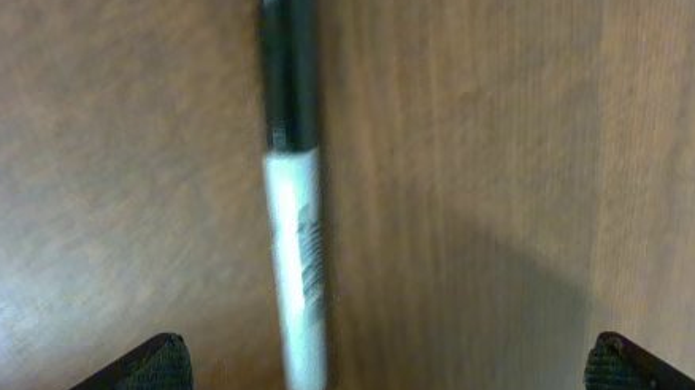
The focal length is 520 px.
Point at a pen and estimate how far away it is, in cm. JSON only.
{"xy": [286, 8], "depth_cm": 12.5}
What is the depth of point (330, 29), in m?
0.136
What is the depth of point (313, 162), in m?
0.142
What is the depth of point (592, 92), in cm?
17.6
